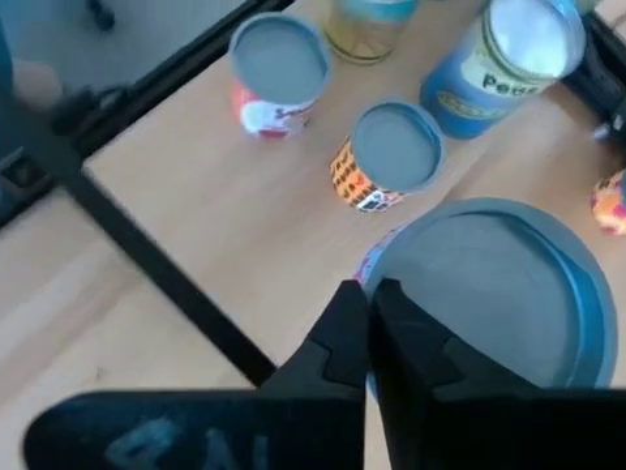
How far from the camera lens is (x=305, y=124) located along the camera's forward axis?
0.322 meters

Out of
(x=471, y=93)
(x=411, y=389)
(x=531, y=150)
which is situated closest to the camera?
(x=411, y=389)

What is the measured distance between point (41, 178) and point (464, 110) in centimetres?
31.4

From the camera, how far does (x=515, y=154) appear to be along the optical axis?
40.8 centimetres

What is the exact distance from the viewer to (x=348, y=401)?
0.116 ft

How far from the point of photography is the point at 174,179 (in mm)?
301

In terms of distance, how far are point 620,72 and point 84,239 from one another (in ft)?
1.757

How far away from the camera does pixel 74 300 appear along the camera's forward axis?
0.316 metres

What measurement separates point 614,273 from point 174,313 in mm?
412

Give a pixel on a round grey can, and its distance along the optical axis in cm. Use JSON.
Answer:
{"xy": [493, 295], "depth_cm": 11.4}

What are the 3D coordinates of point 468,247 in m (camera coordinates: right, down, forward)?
(0.042, 0.003, 0.114)

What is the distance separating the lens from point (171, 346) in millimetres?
322

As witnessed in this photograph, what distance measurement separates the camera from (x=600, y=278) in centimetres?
10.6

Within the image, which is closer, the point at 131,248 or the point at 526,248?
the point at 526,248

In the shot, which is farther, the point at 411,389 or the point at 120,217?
the point at 120,217

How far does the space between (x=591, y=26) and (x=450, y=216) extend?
456 millimetres

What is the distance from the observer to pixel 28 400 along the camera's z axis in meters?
0.300

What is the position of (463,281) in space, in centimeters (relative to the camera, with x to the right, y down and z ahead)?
(4.1, 1.3, 11.4)
